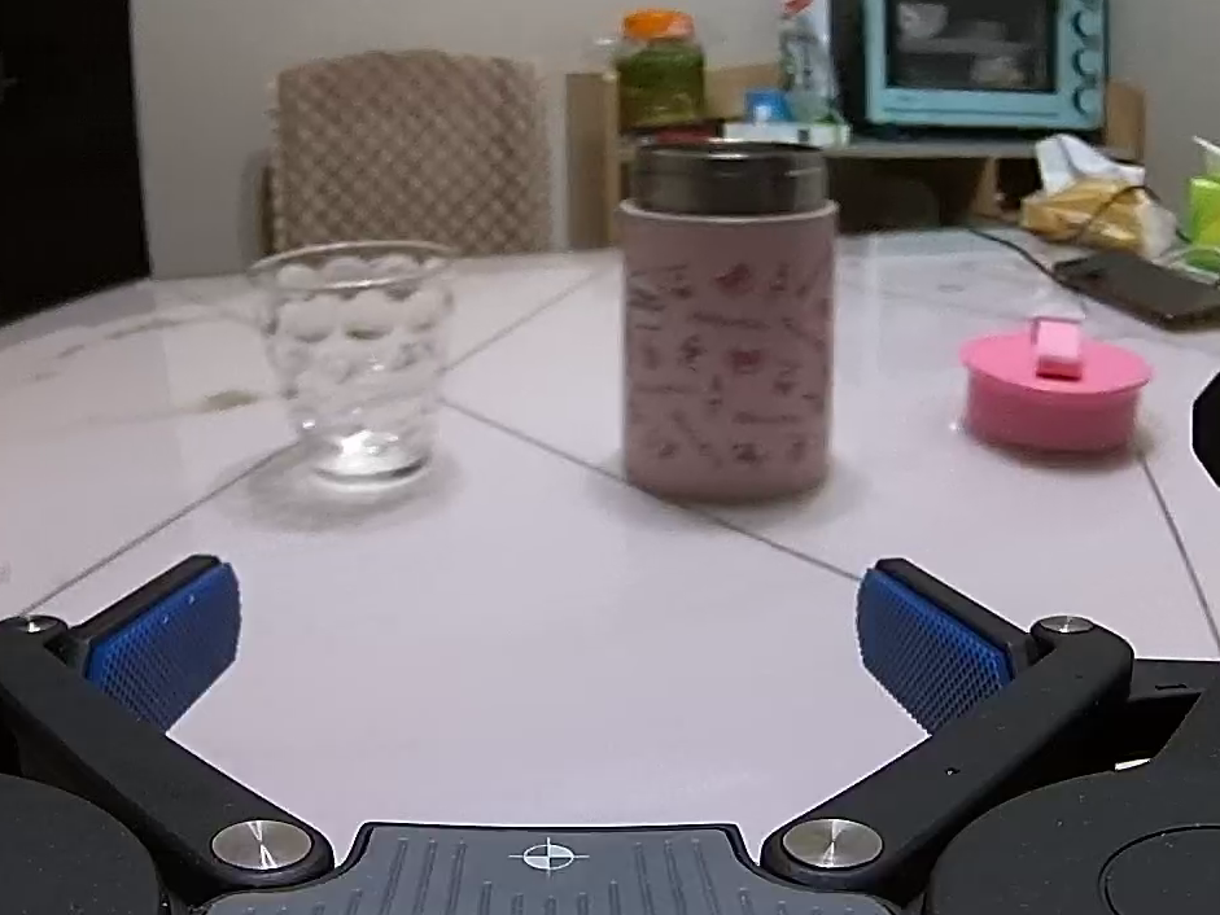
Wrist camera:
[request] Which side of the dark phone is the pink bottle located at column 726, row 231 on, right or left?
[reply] left
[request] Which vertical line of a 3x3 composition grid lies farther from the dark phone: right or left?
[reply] left
